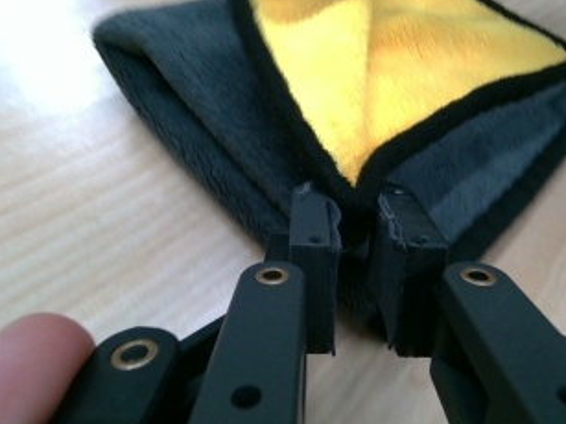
* **range to the table @ <30, 70> (centimeters):** 16.6
* **the table @ <30, 70>–the spot at <325, 336> distance (centimeters):** 16.2
* **Distance (the spot at <214, 190>, the spot at <82, 222>) (centimeters):** 4.2
* **the spot at <214, 190> camera depth (centimeters):** 13.4
* **the spot at <448, 397> depth value (centimeters):** 6.7
* **Distance (the spot at <493, 220>, the spot at <286, 201>) (centimeters):** 7.3
